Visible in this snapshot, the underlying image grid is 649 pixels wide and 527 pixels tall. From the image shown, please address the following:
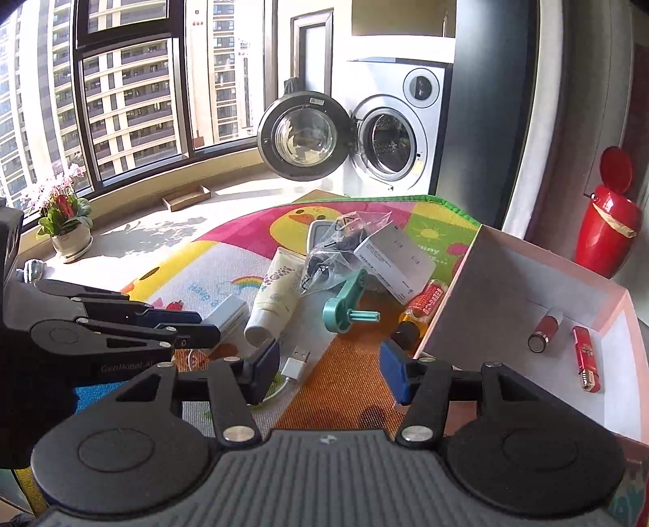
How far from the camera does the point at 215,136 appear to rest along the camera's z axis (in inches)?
75.68

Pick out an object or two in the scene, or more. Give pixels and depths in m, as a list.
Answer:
- pink box [506, 259]: 0.291 m

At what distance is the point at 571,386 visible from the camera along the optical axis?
0.199 metres

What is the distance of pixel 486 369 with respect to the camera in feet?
0.278

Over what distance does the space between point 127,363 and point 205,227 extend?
4.926ft

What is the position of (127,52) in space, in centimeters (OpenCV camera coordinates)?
(-129.8, -141.5, 120.4)

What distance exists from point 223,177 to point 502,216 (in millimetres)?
1769

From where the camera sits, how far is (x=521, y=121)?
847 mm

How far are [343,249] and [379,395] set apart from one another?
5.66 inches

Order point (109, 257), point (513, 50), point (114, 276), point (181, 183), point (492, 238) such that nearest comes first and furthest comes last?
1. point (492, 238)
2. point (513, 50)
3. point (114, 276)
4. point (109, 257)
5. point (181, 183)

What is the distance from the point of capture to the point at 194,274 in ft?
1.045

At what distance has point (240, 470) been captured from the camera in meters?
0.045

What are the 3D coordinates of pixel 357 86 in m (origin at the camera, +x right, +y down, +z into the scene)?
(0.143, -0.966, 1.353)

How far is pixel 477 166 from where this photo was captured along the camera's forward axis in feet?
3.550

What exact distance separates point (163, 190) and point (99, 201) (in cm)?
45.8

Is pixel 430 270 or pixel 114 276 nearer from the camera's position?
pixel 430 270

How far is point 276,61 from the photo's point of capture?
5.839 feet

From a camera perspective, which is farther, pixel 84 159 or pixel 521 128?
pixel 84 159
